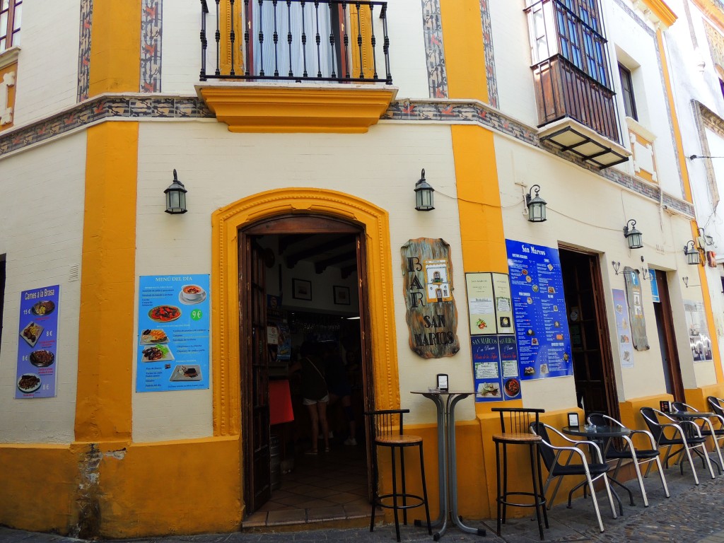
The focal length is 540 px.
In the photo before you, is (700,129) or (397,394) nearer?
(397,394)

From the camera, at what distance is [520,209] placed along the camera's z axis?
625 cm

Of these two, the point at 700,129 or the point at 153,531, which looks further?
the point at 700,129

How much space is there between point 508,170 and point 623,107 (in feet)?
12.2

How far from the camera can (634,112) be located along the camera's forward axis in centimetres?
938

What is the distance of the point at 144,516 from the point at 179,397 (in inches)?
41.1

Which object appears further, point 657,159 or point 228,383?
point 657,159

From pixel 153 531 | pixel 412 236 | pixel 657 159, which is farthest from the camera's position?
pixel 657 159

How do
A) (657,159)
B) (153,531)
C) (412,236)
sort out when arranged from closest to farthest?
(153,531), (412,236), (657,159)

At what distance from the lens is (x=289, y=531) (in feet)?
16.1

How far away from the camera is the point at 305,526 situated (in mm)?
4922

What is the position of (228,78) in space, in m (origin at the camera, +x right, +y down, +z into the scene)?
(-1.38, -2.00, 5.60)

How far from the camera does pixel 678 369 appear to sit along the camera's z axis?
348 inches

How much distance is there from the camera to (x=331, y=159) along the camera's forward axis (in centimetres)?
574

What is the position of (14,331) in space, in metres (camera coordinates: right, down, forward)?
(-3.63, 0.62, 5.64)

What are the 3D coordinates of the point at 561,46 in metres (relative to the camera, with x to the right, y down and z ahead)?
(2.57, -2.90, 6.96)

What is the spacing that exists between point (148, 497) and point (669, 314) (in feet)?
27.3

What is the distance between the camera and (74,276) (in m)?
5.38

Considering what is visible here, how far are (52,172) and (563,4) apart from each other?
6.67m

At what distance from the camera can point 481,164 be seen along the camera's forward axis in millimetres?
5973

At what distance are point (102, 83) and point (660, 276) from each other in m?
8.75

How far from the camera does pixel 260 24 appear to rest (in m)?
6.02

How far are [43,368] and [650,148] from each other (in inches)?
370
